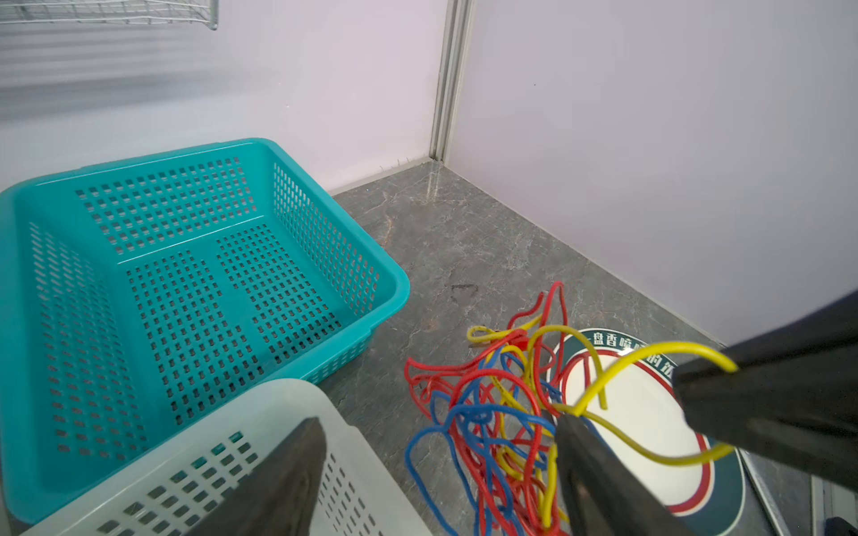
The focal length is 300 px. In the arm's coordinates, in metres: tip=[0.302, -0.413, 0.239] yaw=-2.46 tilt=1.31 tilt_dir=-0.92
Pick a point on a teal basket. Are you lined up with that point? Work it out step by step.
Teal basket: at (195, 278)
Spot straight below the gripper: (405, 521)
Gap right in the image ≈ -0.274 m
Gap up in the image ≈ 0.239 m
Image right, in the arm's axes = (cos(yaw), sin(yaw)) = (cos(-2.46), sin(-2.46)) = (-0.777, -0.630)
Image up, in the arm's axes = (-sin(yaw), cos(yaw)) = (0.630, -0.777)
Move = gap right × image right + gap up × image up = -0.274 × (-0.777, -0.630) + 0.239 × (0.630, -0.777) = (0.363, -0.013) m
Target = tip + move = (0.302, -0.413) + (0.363, -0.013) = (0.665, -0.426) m
Distance to move = √(0.363² + (-0.013)²) = 0.363 m
Lined up (within 0.02 m)? 0.363 ≥ 0.02, so no
